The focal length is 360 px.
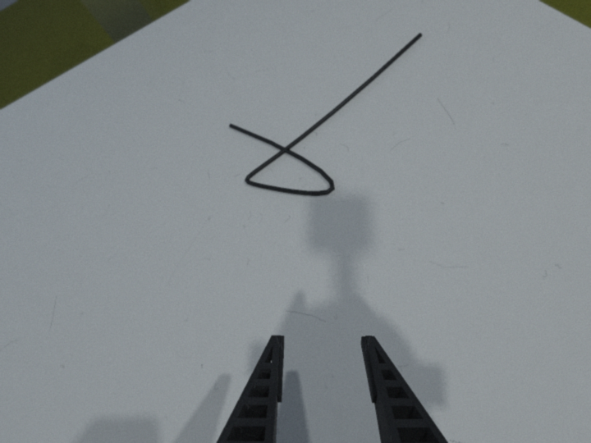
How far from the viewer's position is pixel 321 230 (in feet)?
0.865

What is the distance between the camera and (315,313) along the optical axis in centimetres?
23.4

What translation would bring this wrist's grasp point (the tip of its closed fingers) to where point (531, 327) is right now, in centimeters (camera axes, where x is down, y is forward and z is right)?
(0.9, 4.8, 11.4)

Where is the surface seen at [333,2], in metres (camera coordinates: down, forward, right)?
(-0.247, 0.409, 0.043)

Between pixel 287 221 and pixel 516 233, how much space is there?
0.151 metres

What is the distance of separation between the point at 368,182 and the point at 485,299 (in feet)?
0.365

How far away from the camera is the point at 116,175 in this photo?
1.238 feet

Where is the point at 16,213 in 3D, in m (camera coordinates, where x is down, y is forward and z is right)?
(-0.009, 0.403, -0.310)

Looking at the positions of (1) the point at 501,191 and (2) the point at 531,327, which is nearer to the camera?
(2) the point at 531,327

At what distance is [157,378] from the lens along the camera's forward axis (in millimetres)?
247

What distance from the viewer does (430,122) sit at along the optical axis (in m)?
0.280

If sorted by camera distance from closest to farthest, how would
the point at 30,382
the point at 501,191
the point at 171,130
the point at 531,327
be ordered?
the point at 531,327 < the point at 501,191 < the point at 30,382 < the point at 171,130

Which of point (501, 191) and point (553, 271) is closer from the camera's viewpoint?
point (553, 271)

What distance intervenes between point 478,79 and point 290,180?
16.7 cm

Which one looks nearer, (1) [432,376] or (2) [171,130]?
(1) [432,376]

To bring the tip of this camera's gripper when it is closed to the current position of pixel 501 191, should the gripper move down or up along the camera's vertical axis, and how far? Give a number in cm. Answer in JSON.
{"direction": "up", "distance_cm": 6.6}

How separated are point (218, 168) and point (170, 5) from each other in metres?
2.616

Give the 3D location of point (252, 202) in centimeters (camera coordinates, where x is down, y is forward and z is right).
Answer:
(-1.6, 29.9, -3.5)

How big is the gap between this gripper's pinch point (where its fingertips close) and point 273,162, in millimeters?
197

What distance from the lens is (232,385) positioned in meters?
0.228

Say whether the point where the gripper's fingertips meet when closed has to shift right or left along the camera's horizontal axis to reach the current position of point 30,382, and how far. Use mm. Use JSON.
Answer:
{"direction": "left", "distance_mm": 215}

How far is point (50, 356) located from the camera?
28.7cm

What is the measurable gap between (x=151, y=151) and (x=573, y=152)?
360 mm

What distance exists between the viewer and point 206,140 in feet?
1.176

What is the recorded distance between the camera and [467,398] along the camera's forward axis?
7.29 inches

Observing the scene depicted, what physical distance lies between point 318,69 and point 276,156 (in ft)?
0.366

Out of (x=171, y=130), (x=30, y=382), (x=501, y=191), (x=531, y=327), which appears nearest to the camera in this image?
(x=531, y=327)
